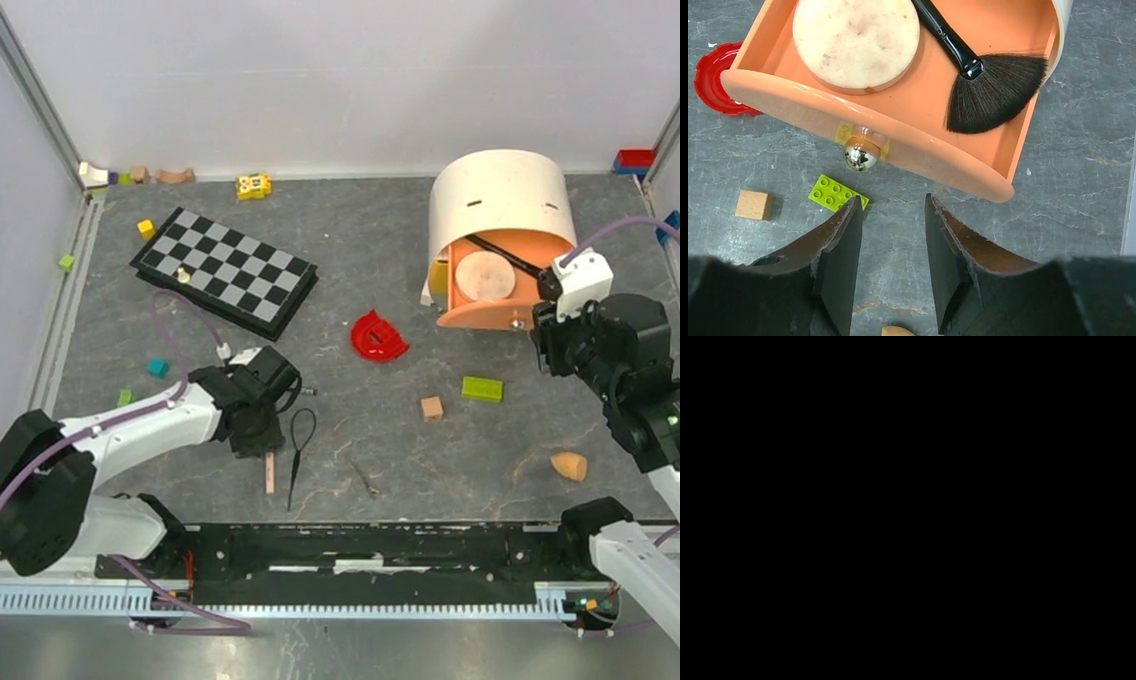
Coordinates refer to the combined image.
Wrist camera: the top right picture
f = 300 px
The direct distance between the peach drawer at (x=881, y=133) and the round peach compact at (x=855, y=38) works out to 9.7 cm.
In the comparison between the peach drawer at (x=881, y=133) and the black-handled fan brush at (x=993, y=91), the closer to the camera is the peach drawer.
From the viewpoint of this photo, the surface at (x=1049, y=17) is 22.3 cm away.
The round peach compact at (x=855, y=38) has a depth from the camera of 20.8 cm.
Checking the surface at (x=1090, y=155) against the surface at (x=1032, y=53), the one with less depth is the surface at (x=1032, y=53).
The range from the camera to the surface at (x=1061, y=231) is 40.8 cm.
